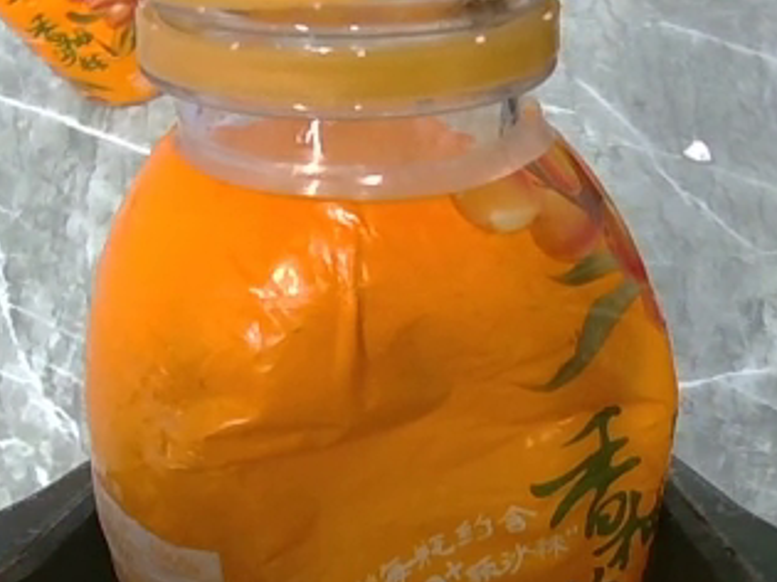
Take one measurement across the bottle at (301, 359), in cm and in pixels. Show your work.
Actual size ≈ 5.8 cm
Edge pixels: (89, 383), (660, 320)
Size in the image = √((660 − 89)² + (383 − 320)²) = 574 px
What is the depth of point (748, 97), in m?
0.360
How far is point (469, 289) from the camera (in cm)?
8.6
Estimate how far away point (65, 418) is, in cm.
36.6
